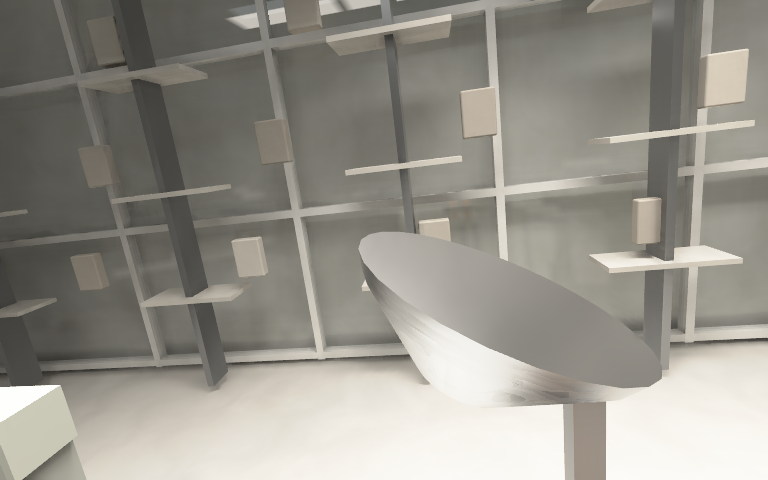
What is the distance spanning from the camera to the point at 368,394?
2.049m

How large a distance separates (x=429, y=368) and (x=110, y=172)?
7.816 feet

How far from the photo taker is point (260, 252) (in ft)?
6.713

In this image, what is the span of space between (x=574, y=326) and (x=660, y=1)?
6.515 ft

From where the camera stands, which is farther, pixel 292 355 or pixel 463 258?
pixel 292 355

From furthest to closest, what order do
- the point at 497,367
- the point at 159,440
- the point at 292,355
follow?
the point at 292,355 → the point at 159,440 → the point at 497,367

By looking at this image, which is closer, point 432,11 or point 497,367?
point 497,367

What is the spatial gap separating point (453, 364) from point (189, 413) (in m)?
2.325

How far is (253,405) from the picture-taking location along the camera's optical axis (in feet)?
6.826

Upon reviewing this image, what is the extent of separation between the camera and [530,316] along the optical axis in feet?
1.007

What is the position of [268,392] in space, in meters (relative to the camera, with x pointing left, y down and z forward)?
(0.683, 0.902, 2.186)

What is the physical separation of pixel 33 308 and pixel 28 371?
0.527 meters

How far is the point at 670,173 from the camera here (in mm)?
1659

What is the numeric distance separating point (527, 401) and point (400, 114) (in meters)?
1.636

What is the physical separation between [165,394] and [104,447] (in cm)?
43.0

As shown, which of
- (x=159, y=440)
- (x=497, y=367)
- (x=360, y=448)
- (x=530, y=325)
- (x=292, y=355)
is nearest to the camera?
(x=497, y=367)

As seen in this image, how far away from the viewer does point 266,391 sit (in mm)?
2199

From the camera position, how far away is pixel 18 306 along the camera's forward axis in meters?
2.372

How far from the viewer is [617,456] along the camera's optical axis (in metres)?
1.463

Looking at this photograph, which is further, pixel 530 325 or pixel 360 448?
pixel 360 448

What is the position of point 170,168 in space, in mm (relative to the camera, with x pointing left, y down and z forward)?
(1175, -394, 2034)

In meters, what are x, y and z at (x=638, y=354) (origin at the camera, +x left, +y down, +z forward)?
(-0.208, 0.094, 0.302)

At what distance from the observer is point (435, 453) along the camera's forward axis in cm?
158.9
